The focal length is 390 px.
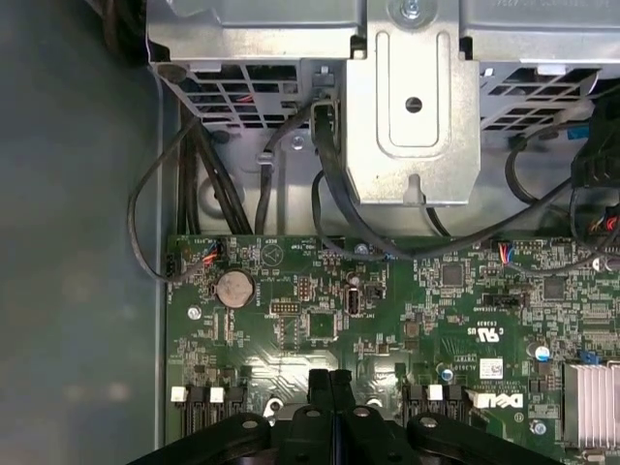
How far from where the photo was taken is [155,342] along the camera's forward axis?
211 millimetres

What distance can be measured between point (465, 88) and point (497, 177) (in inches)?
4.43

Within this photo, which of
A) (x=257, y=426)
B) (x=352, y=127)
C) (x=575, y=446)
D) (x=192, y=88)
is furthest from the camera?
(x=575, y=446)

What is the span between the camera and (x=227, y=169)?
0.24 metres

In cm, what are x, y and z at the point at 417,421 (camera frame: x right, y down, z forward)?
(3.1, 5.2, 10.7)

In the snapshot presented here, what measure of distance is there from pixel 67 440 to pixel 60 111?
0.11 meters

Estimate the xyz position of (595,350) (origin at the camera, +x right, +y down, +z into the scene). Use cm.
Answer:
(16.3, 6.4, 21.6)

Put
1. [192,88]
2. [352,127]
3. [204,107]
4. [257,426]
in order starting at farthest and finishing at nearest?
[204,107] > [192,88] > [352,127] > [257,426]

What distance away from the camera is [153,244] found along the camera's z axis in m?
0.20

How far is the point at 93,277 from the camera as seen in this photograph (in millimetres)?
150

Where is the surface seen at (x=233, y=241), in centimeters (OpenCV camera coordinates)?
(-4.2, 0.3, 21.9)

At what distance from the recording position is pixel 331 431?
101 mm

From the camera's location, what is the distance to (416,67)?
0.14 m

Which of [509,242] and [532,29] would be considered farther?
[509,242]

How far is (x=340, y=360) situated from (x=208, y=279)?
87 mm

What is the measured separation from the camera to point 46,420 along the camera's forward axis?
0.12m

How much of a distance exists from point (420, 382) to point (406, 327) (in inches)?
1.25

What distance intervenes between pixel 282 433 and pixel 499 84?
0.16 meters

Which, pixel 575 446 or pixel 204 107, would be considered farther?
pixel 575 446

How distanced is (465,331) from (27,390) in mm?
202

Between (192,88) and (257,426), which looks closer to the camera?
(257,426)

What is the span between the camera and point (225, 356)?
0.22 metres

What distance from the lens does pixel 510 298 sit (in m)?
0.21
